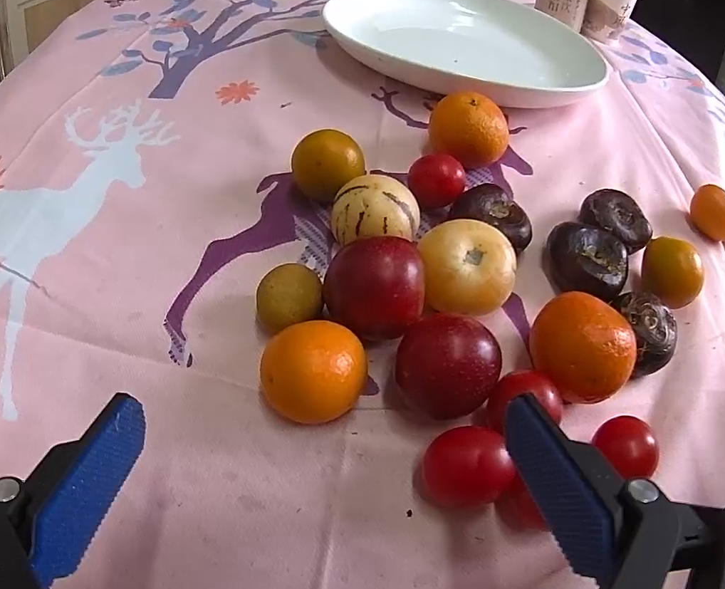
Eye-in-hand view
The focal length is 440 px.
The white oval plate at x=465, y=45 lies at roughly 35.3 cm from the camera.
Point x=157, y=8 lies at roughly 41.5 cm from the camera.
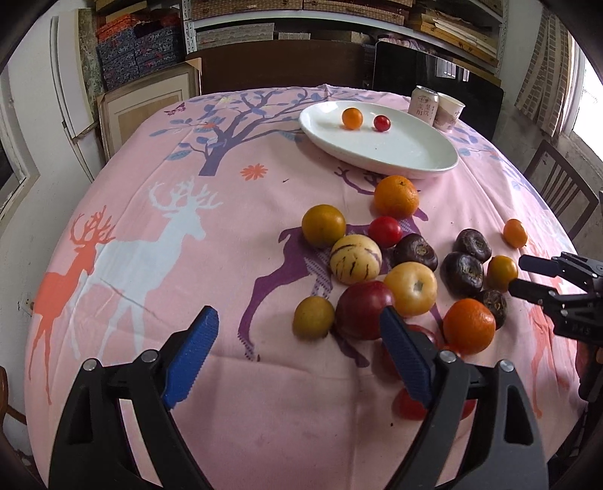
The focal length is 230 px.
The small orange fruit at x=352, y=117 lies at roughly 33.1 cm from the camera.
The small yellow-green fruit at x=313, y=316 lies at roughly 14.3 cm from the camera.
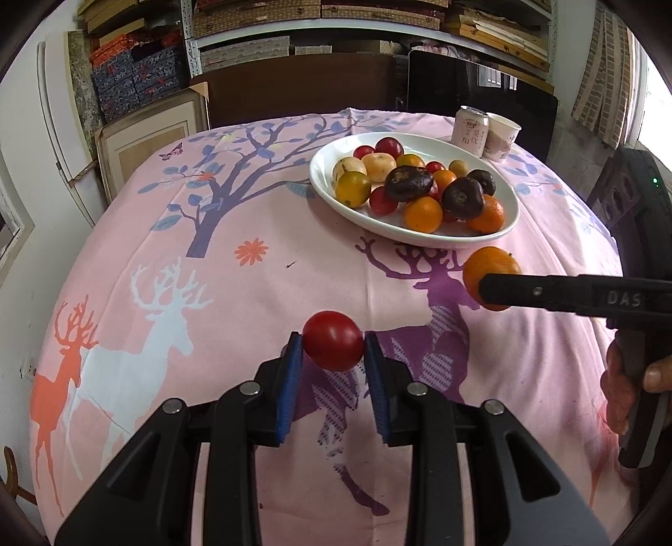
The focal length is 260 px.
The table at x=293, y=234 lies at roughly 24.9 cm from the camera.
Point x=372, y=496 lies at roughly 11.2 cm from the camera.
